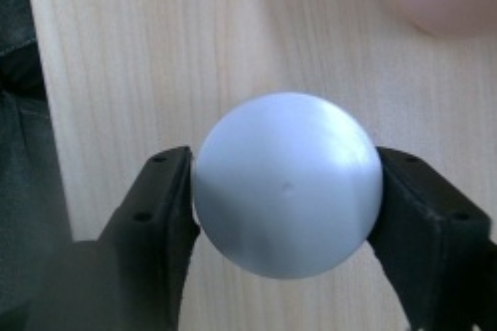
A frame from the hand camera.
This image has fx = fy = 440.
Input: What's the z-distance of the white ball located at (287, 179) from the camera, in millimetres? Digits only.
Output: 88
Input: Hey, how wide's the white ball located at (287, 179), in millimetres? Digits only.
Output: 39
